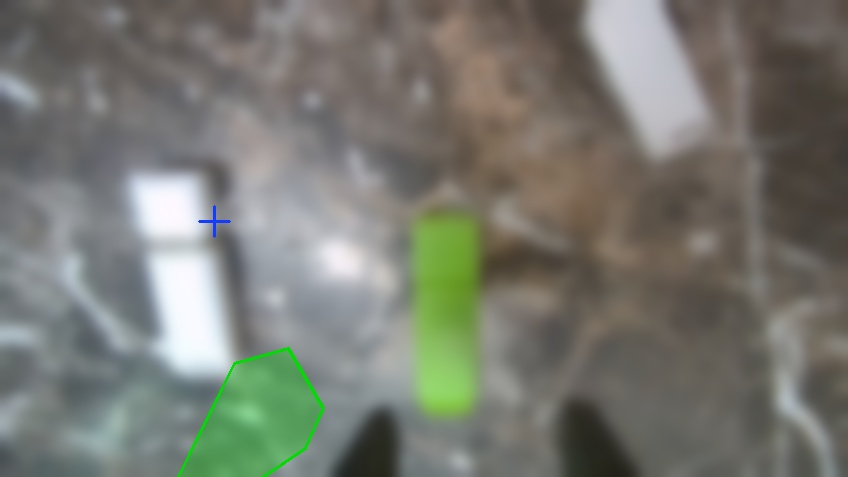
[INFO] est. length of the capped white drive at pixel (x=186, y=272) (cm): 5.8
